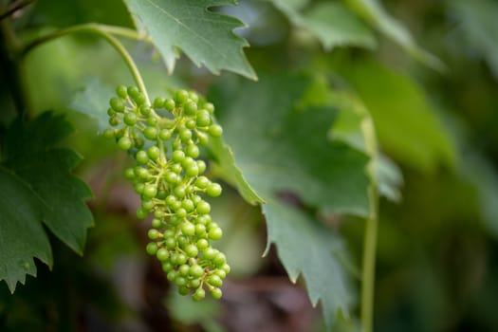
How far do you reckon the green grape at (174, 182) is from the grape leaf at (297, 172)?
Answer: 14.2 cm.
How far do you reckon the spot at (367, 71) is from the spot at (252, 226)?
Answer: 12.6 cm.
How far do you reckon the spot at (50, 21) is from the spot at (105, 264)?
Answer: 15.0 cm.
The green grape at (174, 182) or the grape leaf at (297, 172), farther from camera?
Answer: The grape leaf.
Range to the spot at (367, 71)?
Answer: 57.3 cm.
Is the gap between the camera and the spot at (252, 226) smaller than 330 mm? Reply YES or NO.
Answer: NO.
